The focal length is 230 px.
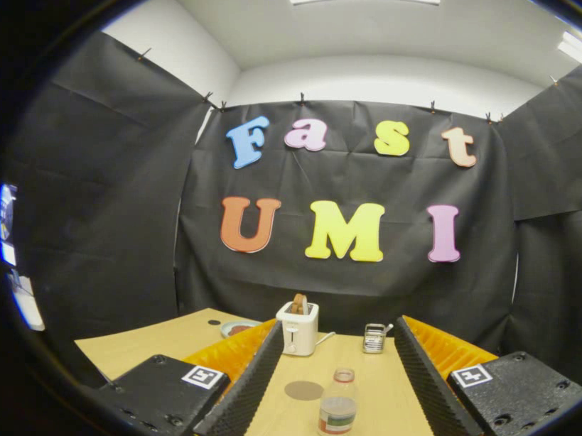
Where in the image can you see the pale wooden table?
(374, 420)

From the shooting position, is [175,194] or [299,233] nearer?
[299,233]

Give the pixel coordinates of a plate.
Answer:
(236, 329)

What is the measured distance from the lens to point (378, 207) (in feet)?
3.275

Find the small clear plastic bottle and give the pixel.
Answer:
[337, 411]

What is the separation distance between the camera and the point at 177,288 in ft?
3.914

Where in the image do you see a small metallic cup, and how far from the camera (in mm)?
[374, 338], 658 mm

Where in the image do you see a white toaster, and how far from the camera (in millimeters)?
[298,328], 635 millimeters

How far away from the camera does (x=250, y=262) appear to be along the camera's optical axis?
108.3 centimetres

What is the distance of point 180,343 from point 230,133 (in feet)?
4.436

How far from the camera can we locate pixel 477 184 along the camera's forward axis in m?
0.858

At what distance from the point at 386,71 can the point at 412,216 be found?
5.045 feet

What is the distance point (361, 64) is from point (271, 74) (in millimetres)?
870

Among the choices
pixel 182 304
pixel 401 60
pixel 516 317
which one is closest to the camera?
pixel 516 317

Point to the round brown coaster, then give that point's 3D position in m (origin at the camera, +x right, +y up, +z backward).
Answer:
(303, 390), at (0.001, -0.490, -0.426)

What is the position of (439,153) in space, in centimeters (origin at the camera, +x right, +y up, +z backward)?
(74.0, 39.8, -97.9)

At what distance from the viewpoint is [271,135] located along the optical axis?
130.8cm

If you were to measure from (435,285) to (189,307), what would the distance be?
1.281 meters

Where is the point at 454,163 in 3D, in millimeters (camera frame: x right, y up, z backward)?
(807, 337, -940)

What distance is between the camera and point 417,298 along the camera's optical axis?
0.835m

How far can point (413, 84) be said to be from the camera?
1.347m

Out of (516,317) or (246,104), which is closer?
(516,317)

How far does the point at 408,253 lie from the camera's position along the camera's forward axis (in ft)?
2.925
